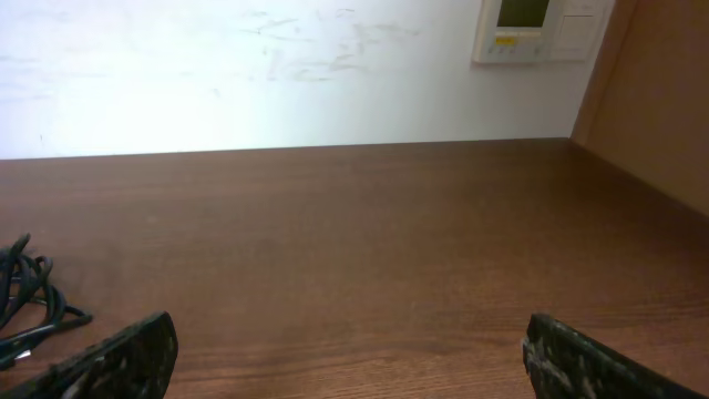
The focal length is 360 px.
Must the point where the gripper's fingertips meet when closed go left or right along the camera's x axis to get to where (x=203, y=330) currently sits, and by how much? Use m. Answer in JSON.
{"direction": "left", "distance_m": 0.123}

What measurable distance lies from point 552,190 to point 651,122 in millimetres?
216

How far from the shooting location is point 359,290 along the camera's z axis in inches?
13.57

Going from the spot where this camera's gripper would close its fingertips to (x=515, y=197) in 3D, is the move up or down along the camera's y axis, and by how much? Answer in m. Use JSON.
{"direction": "up", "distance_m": 0.036}

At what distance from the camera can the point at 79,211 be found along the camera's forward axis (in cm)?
44.3

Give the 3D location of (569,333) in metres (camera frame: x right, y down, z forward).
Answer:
(0.048, 0.029, 0.077)

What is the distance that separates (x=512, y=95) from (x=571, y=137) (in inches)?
7.00

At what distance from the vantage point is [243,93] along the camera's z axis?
0.572 m

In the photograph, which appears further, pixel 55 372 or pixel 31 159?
pixel 31 159

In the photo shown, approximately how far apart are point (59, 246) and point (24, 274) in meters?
0.069

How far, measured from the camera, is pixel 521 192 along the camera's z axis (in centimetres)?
52.3

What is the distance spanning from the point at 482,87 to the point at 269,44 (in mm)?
373

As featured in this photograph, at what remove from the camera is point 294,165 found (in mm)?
571

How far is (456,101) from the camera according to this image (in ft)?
2.118

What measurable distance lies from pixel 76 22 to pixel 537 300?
0.659 metres

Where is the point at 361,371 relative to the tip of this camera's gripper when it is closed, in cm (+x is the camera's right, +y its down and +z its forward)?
(0.8, 9.7, 17.7)

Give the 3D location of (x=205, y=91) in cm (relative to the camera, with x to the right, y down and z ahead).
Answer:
(-22.8, -16.7, 55.9)

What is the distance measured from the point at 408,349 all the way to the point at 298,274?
0.130 m

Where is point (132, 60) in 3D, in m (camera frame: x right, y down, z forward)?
(-0.318, -0.201, 0.518)

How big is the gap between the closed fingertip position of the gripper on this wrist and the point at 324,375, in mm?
199

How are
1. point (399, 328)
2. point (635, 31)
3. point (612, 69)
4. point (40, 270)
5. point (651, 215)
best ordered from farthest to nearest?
point (612, 69) → point (635, 31) → point (651, 215) → point (40, 270) → point (399, 328)

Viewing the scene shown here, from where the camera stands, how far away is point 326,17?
0.536 meters

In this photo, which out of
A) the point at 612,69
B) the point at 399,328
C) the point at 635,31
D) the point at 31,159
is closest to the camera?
the point at 399,328

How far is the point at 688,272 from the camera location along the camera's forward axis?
1.265ft

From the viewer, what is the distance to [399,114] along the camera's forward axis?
0.638 metres

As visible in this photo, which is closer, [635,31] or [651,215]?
[651,215]

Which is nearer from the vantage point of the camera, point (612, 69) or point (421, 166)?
point (421, 166)
